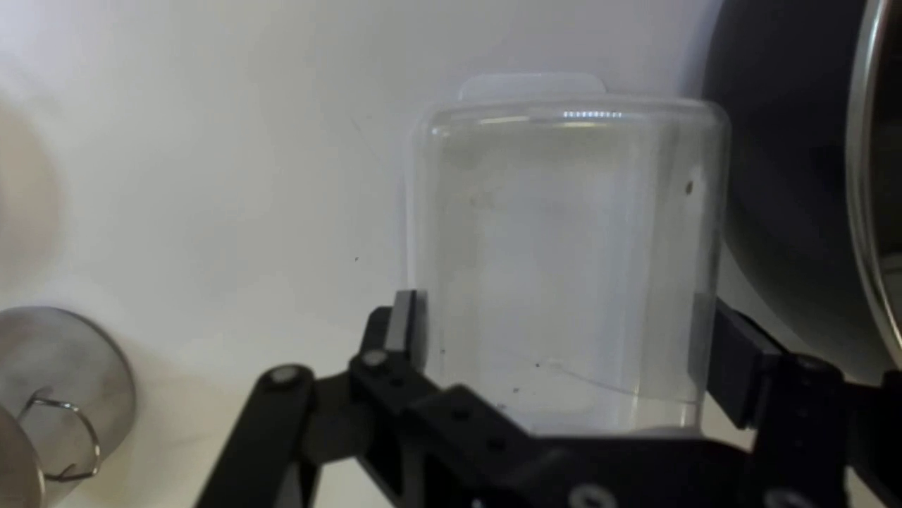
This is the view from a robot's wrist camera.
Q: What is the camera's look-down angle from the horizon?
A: 77°
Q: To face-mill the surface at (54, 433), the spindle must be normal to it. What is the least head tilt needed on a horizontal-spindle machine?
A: 1°
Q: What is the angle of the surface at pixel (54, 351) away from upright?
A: 3°
